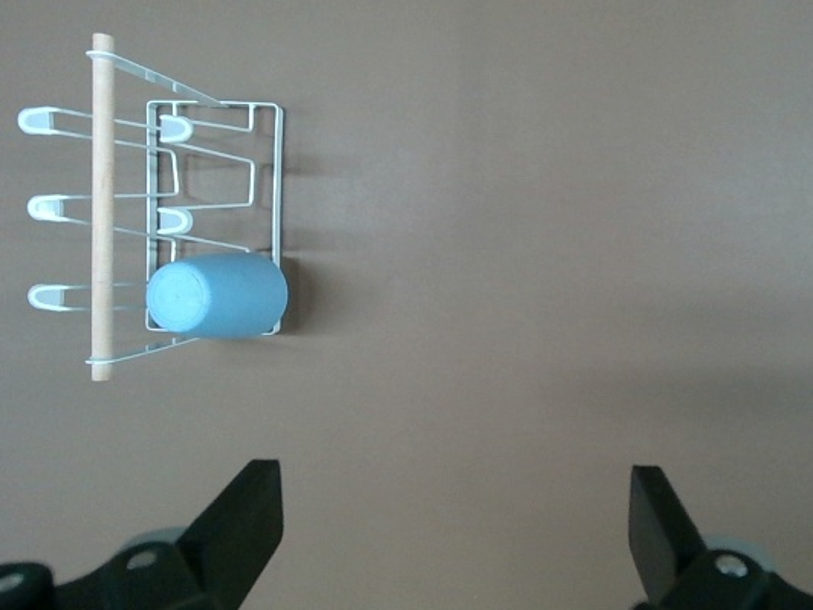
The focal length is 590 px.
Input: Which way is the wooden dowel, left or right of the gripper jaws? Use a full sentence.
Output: To reach the wooden dowel, the hand has to go left.
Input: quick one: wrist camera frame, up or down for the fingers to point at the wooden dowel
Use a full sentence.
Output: Judging by the wrist camera, the tool tip reaches alignment with the wooden dowel by moving up.
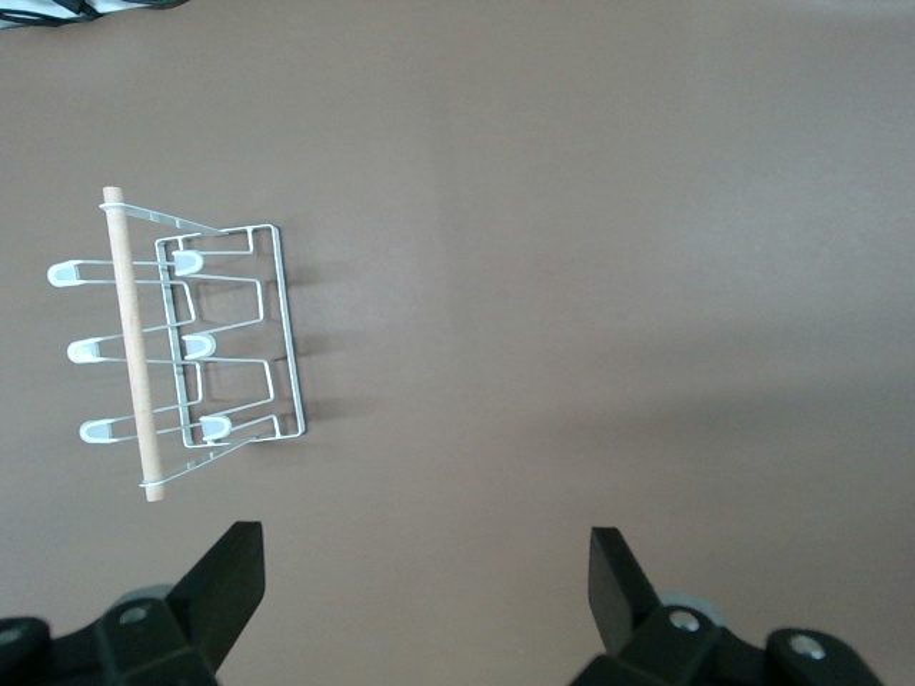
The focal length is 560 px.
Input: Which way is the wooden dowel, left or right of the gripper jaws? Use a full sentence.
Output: To reach the wooden dowel, the hand has to go left.
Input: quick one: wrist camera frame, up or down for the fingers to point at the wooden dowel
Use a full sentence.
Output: Judging by the wrist camera, the tool tip reaches alignment with the wooden dowel by moving up.
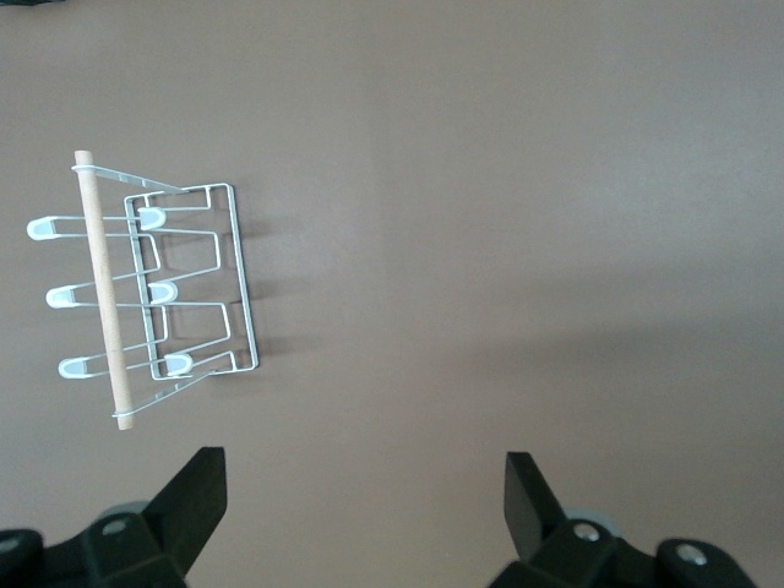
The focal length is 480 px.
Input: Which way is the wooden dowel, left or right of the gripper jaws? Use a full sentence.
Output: To reach the wooden dowel, the hand has to go left.
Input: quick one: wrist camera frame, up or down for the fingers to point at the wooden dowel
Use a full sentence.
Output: Judging by the wrist camera, the tool tip reaches alignment with the wooden dowel by moving up.
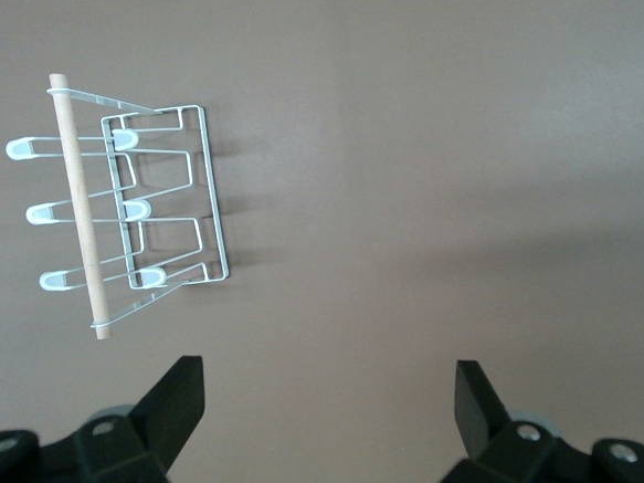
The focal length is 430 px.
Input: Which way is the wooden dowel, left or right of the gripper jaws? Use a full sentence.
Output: To reach the wooden dowel, the hand has to go left.
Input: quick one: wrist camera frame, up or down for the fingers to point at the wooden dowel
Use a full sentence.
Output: Judging by the wrist camera, the tool tip reaches alignment with the wooden dowel by moving up.
